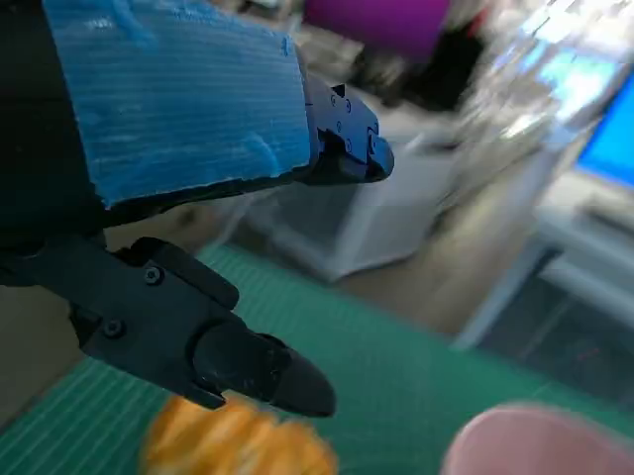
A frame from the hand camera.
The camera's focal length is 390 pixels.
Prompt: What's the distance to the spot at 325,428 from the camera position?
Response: About 29cm.

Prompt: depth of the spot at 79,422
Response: About 24cm.

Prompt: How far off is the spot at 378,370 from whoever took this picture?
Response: About 36cm.

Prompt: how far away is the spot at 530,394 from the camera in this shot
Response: About 39cm.

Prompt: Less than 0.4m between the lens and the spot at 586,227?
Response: No.

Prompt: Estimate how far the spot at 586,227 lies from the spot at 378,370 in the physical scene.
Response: About 86cm.

